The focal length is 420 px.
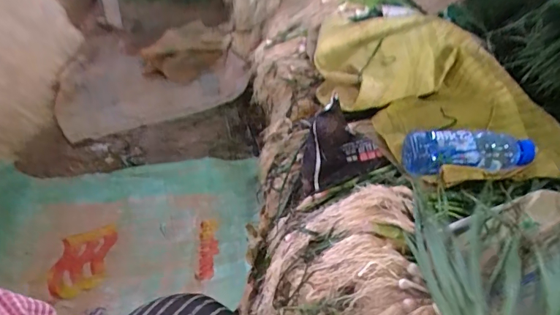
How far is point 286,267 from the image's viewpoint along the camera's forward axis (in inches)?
27.69

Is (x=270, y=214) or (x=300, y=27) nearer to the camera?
(x=270, y=214)

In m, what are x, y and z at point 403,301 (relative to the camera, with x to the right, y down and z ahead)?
(0.155, 0.179, 0.518)

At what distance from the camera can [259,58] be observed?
1.21m

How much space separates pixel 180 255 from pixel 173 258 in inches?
0.73

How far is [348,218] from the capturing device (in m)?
0.65

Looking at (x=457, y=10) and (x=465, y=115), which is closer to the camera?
(x=465, y=115)

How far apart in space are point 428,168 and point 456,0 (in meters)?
0.64

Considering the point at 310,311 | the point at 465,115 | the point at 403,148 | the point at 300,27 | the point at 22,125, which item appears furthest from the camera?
the point at 22,125

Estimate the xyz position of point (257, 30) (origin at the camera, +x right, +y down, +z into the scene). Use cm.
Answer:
(-8.2, -46.5, 152.2)

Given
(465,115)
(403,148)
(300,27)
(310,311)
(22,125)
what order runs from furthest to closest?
(22,125) > (300,27) > (465,115) > (403,148) > (310,311)

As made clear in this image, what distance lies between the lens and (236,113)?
1588mm

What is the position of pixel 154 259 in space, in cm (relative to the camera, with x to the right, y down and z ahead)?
(-30.7, 25.0, 101.8)

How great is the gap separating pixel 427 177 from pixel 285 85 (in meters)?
0.54

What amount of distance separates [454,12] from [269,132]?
579 millimetres

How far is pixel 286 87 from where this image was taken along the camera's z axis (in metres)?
1.11

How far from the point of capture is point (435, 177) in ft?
2.23

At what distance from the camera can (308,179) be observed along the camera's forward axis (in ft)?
2.71

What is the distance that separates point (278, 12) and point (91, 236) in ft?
2.77

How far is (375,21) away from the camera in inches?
39.59

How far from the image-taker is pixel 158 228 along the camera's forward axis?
1082 millimetres

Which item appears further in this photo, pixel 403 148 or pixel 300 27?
pixel 300 27

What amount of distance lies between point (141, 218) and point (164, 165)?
0.23 metres
